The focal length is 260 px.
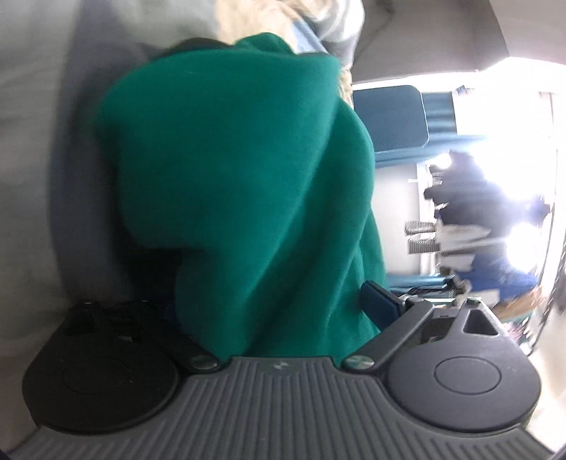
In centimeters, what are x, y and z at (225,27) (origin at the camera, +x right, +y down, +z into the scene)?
(-5.6, -18.3, 19.2)

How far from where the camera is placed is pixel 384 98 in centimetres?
131.6

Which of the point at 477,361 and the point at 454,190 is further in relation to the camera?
the point at 454,190

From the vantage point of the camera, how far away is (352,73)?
131.5 cm

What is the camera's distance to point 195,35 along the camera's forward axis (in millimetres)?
148

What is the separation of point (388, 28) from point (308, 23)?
1.131 meters

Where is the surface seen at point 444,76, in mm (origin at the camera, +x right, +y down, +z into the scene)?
(948, -887, 1192)

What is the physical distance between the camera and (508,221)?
1133 millimetres

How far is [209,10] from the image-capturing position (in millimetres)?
165

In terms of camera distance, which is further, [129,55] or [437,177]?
[437,177]

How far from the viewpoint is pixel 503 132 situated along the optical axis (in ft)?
5.432

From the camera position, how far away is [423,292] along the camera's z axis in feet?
5.723

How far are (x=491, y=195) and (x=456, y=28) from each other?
99.3cm

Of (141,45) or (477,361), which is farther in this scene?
(141,45)

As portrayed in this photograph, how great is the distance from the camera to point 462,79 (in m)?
1.222

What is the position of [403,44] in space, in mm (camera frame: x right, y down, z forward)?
(665, -1021, 1126)

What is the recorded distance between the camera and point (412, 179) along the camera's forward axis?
226.3 centimetres

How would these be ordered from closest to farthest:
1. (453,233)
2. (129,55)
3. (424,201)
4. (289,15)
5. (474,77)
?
(129,55) < (289,15) < (474,77) < (453,233) < (424,201)

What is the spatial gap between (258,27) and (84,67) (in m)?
0.254

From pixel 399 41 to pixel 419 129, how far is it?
0.535 metres

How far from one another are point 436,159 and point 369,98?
116.0 centimetres

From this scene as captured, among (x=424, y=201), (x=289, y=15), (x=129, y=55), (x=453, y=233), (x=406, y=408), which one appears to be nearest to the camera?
(x=406, y=408)

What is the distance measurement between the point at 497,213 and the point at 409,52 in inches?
40.78
